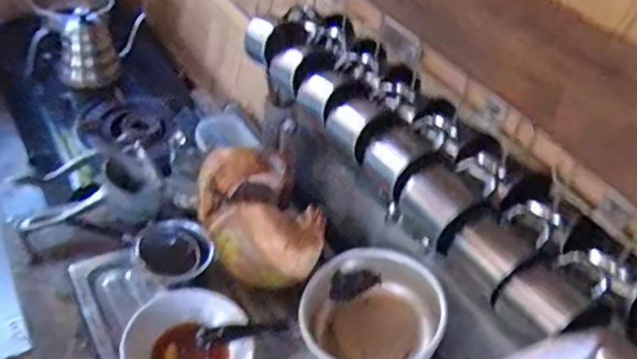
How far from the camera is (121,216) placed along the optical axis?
0.922 m

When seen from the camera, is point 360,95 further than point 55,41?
No

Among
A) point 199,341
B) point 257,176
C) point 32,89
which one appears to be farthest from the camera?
point 32,89

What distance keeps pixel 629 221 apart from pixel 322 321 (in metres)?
0.468

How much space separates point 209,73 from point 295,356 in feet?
2.737

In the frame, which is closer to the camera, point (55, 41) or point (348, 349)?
point (348, 349)

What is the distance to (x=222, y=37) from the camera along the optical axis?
131.2cm

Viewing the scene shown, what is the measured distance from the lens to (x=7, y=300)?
4.792 ft

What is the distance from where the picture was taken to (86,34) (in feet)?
3.917

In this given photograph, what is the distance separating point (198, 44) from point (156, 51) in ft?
0.347

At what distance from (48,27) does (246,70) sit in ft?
1.507

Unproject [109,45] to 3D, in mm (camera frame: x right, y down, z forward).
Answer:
(-488, -312, 1249)

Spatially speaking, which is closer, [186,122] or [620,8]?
[620,8]

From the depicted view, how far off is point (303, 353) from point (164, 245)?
29.1 centimetres

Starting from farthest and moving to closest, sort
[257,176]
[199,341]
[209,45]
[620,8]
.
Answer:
1. [209,45]
2. [257,176]
3. [199,341]
4. [620,8]

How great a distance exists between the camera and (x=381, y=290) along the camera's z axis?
0.828 meters

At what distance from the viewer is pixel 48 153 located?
117.7 centimetres

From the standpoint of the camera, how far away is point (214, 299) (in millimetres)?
756

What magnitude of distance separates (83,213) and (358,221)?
468mm

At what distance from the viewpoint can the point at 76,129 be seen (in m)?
1.172

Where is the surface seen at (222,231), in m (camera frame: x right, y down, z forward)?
(-0.138, 0.074, 0.764)

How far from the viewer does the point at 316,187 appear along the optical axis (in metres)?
0.946

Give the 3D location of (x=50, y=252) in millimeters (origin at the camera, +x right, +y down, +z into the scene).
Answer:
(-449, 122, 865)
